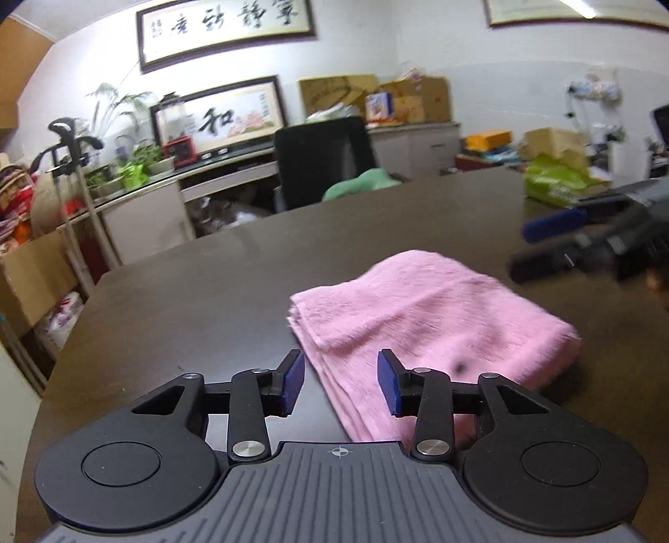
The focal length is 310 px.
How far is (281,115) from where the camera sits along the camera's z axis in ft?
5.87

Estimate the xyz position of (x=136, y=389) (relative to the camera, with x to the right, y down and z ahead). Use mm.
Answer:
(-172, 90, 207)

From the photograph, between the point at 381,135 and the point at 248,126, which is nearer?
the point at 381,135

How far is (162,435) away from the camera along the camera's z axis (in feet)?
0.19

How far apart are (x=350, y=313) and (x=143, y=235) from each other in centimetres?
141.5

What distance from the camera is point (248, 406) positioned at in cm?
7.8

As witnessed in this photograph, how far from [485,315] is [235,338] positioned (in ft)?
0.66

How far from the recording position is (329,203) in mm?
559

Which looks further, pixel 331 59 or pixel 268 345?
pixel 331 59

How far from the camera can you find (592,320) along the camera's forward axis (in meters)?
0.20

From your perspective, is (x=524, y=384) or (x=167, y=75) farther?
(x=167, y=75)

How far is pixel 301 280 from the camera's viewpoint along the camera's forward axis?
32.7 centimetres

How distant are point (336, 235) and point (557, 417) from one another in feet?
1.24

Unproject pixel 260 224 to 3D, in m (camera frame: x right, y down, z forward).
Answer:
(-0.140, -0.099, 0.514)

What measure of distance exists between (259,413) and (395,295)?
175 millimetres

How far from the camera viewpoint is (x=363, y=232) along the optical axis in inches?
16.56

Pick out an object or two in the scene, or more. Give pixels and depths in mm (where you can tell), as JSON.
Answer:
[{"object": "green cloth", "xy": [360, 184]}, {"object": "pink towel", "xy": [430, 309], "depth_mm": 211}, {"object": "green plastic bag", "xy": [556, 184], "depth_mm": 413}, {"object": "dark brown table", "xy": [200, 300], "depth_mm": 318}, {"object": "black office chair", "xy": [322, 159], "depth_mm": 1293}]

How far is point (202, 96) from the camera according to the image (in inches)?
60.95
